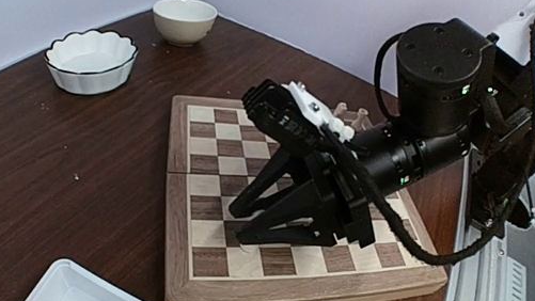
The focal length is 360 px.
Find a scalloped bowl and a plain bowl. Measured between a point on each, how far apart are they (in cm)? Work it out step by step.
Scalloped bowl: at (92, 62), depth ≈ 52.8 cm
Plain bowl: at (179, 21), depth ≈ 56.4 cm
Offset across the image ≈ 15.4 cm
Depth offset = 56.4 - 52.8 = 3.6 cm
Straight-line distance = sqrt(offset across the image^2 + depth offset^2) = sqrt(15.4^2 + 3.6^2) = 15.8 cm
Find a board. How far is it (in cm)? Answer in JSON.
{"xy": [217, 275], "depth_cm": 29.2}
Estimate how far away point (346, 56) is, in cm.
72.5
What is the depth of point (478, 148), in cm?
26.0
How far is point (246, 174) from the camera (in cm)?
38.4
